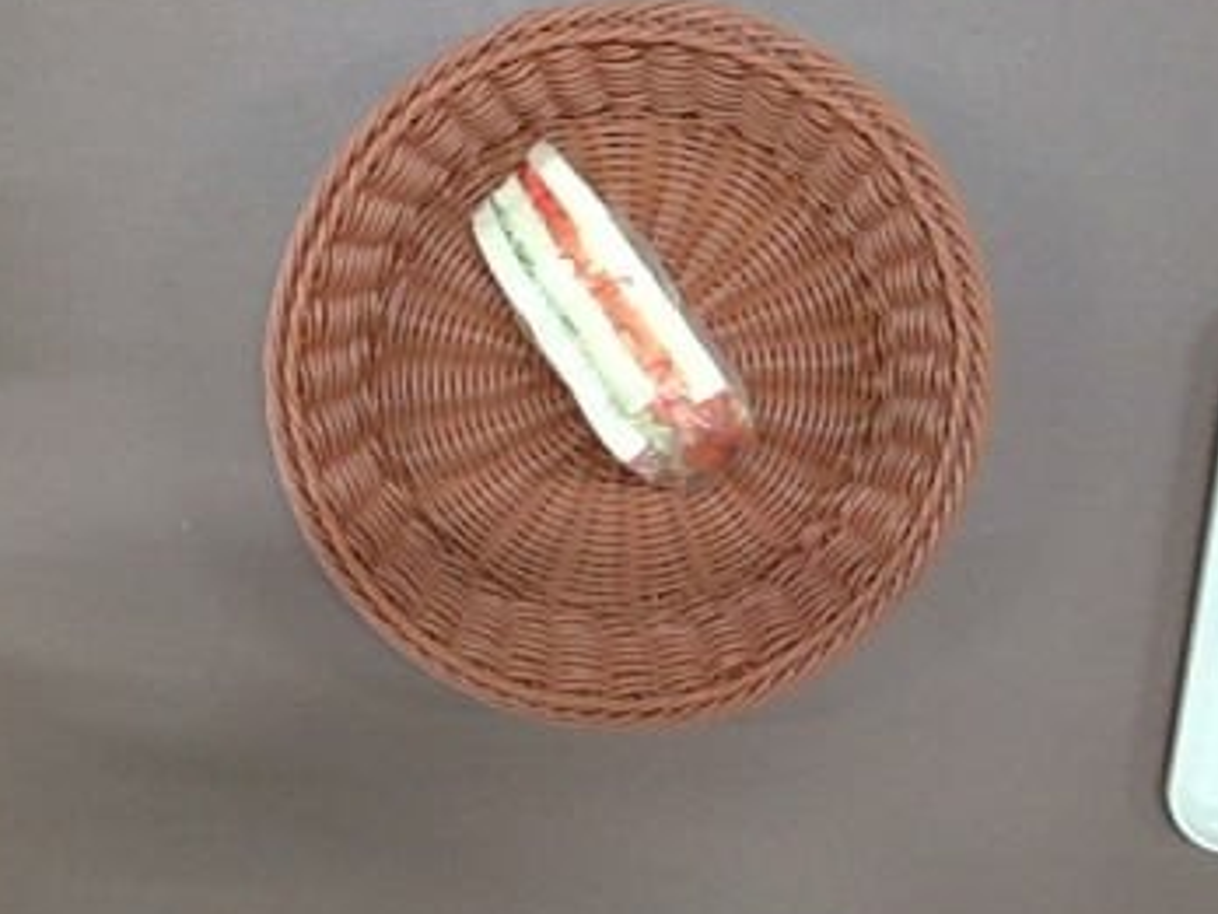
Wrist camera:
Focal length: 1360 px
Real size question: the basket at (414,516) or the sandwich, which is bigger?
1: the sandwich 2: the basket
2: the basket
Someone wants to drag the basket at (414,516) to the sandwich. Do they drag it right or left in the picture?
1: right 2: left
1: right
Using the sandwich as the anchor, which vertical direction in the image is the basket at (414,516)? Pick up or down.
1: up 2: down
2: down
